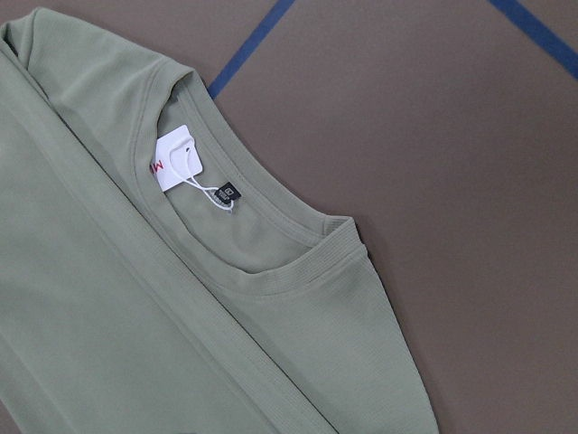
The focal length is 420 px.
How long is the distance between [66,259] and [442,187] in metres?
0.323

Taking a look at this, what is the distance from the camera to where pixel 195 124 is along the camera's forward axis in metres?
0.317

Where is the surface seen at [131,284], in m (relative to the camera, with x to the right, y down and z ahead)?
(-0.134, 0.058, 0.352)

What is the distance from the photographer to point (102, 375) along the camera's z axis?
372 mm

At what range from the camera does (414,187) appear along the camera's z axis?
0.268 metres

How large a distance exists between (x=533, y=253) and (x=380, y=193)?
0.315ft

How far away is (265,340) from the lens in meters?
0.313

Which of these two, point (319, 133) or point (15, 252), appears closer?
point (319, 133)

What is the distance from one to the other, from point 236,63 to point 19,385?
1.236 feet

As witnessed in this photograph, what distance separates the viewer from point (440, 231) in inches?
10.38

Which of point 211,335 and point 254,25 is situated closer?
point 254,25

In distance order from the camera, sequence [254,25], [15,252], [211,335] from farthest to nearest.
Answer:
[15,252], [211,335], [254,25]

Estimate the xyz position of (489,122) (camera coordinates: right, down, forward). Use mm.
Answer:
(119, -56, 250)

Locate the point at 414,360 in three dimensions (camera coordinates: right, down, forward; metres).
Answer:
(0.081, 0.095, 0.274)

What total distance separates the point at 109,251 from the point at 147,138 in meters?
0.103

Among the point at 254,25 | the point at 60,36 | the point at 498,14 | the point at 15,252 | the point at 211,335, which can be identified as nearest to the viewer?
the point at 498,14

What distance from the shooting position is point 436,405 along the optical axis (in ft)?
0.886

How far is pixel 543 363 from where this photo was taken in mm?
247

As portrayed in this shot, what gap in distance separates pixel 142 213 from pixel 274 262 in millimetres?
121

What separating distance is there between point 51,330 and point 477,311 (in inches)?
14.45

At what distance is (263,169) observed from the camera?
0.991 ft

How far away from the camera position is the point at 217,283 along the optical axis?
32.3 cm

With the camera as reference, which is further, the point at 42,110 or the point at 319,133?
the point at 42,110
